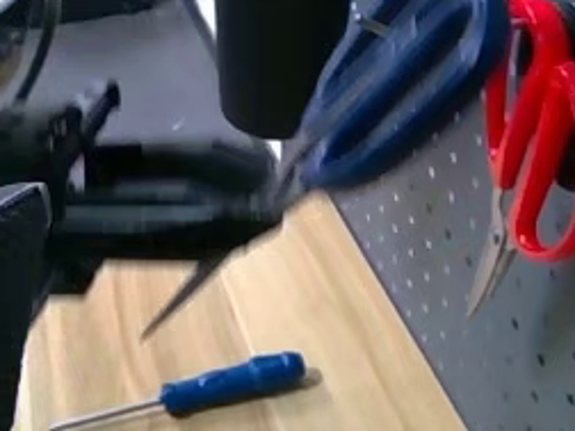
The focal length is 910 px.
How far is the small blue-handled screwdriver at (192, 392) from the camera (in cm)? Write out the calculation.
True size ≈ 15.1 cm
Endpoints: (46, 429), (305, 365)
Size in the image = sqrt((305 - 46)^2 + (429 - 365)^2) = 267 px
Distance from the camera = focal length * true size / size in the image = 910 * 15.1 / 267 = 51.5 cm
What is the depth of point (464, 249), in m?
0.47
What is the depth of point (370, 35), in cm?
28.0
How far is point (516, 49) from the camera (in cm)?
29.9
